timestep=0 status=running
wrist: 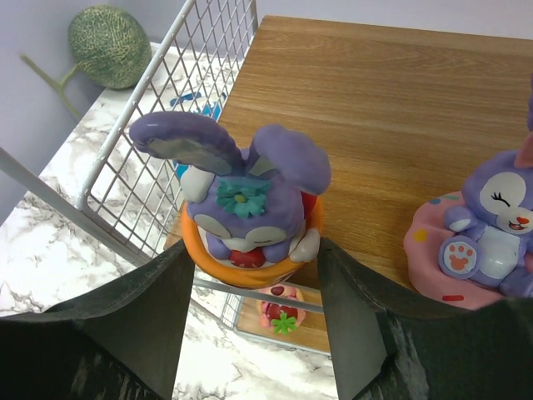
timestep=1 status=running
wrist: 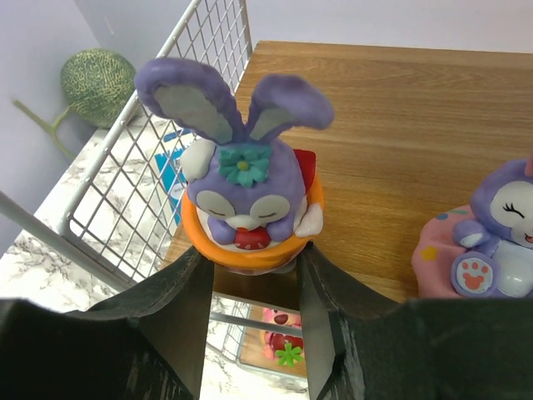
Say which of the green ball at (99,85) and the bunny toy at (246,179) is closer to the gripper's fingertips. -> the bunny toy
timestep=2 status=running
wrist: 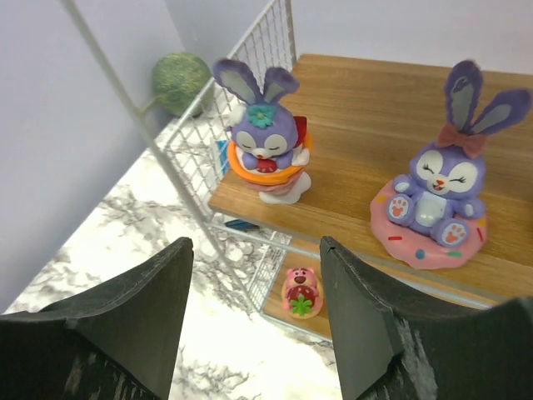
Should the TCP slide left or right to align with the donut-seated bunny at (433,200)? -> right
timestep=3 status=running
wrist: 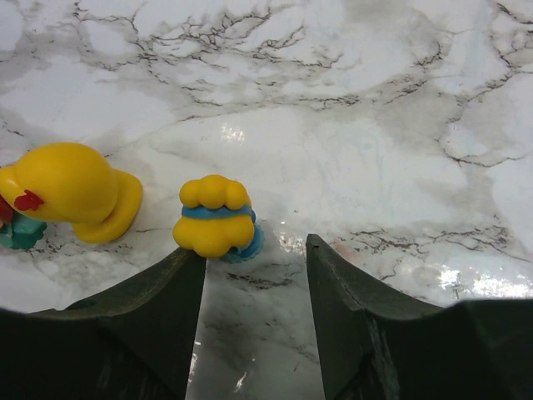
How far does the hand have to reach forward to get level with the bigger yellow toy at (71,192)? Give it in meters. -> 0.006 m
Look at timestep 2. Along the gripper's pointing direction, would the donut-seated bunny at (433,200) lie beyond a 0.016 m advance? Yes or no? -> yes
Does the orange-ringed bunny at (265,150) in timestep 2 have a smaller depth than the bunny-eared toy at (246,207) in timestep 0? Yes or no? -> no
